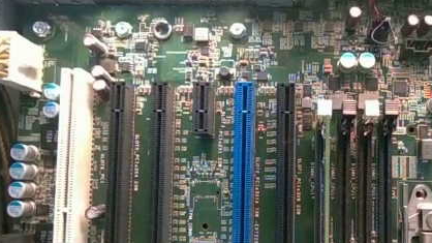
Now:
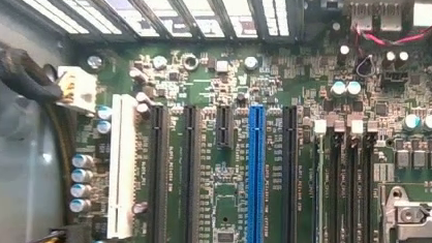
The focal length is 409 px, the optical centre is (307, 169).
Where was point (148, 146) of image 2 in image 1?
[108, 134]
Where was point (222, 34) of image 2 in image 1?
out of view
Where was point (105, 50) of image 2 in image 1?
[57, 15]
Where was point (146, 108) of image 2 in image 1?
[104, 84]
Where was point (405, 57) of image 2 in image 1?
[431, 21]
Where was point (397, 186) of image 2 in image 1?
[420, 184]
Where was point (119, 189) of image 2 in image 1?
[68, 188]
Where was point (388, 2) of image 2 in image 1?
out of view
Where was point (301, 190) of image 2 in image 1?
[300, 190]
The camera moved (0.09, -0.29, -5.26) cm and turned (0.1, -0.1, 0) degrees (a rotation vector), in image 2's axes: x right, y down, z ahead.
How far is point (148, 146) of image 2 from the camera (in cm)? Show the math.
Match in image 1: (108, 134)
Lens distortion: small
Corrected for the turn = (108, 134) rotated by (-0.1, 0.1, 0) degrees = (109, 135)
Parallax in x = 109 - 148 = -39 px
Pixels from centre = 109 - 307 = -198 px
Depth = (focal length * move right - pixels from centre * move ahead) / parallax = (409 * 0.09 - (-198) * (-5.26)) / (-39) = (36.81 - 1041.48) / (-39) = -1004.67 / (-39) = 25.8 cm
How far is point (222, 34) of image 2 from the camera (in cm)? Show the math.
Match in image 1: out of view, so can't triangulate
Estimated depth ~ 25.2 cm
